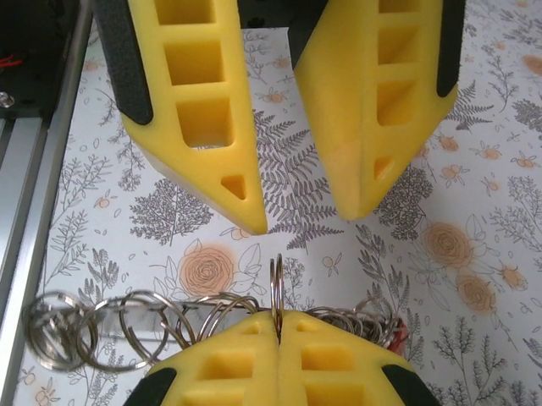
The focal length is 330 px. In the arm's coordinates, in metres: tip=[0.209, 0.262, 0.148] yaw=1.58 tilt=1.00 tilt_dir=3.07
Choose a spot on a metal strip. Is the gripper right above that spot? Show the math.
Metal strip: at (27, 272)
Where the gripper would land: (249, 373)
Offset right in the picture ≈ -0.155 m
Offset up in the picture ≈ 0.062 m
Picture right, in the arm's axes = (cos(yaw), sin(yaw)) = (cos(1.58), sin(1.58)) = (-0.009, 1.000)
Picture up, in the arm's axes = (-sin(yaw), cos(yaw)) = (-1.000, -0.009)
Move = offset right × picture right + offset up × picture up = -0.155 × (-0.009, 1.000) + 0.062 × (-1.000, -0.009) = (-0.061, -0.156) m
New position = tip + move = (0.209, 0.262) + (-0.061, -0.156) = (0.148, 0.106) m
Length of the move = √((-0.061)² + (-0.156)²) = 0.168 m
Lined up (within 0.02 m)? 0.168 ≥ 0.02, so no
